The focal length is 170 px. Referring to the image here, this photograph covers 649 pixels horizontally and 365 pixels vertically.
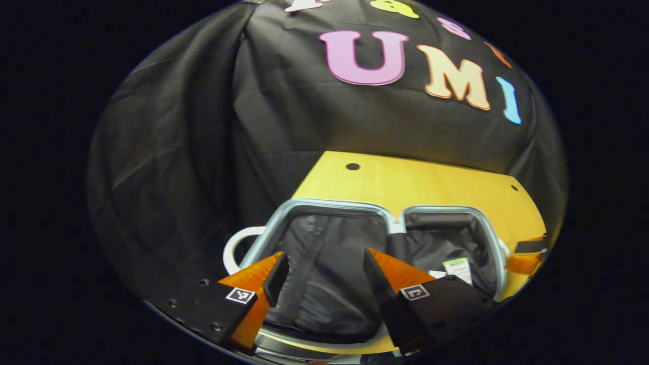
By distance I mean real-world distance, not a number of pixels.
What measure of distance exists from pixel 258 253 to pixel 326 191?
0.28 meters

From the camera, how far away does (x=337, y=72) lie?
1.466 feet

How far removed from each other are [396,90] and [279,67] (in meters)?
0.45

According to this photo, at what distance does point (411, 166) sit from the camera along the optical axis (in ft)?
1.83

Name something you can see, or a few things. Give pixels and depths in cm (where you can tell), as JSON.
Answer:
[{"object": "paper label", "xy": [459, 268]}, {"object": "suitcase", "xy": [390, 215], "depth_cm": 26.6}, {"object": "yellow table", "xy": [431, 182], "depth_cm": 46.2}]

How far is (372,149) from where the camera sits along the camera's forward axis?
0.64 meters

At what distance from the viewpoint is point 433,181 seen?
46.8 cm

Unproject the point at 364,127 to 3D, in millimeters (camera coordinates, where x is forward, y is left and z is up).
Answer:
(577, -157, 254)

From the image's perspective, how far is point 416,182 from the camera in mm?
469

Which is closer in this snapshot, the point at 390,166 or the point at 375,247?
the point at 375,247

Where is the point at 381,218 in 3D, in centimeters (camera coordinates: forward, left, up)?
(28.1, -10.6, -7.0)

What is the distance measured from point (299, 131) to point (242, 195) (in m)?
0.44

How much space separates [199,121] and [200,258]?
22.77 inches

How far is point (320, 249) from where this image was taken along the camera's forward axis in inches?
9.95

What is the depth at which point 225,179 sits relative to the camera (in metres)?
0.60

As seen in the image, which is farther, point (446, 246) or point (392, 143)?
point (392, 143)

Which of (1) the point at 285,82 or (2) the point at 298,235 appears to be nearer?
(2) the point at 298,235

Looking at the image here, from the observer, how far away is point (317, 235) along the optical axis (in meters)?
0.28
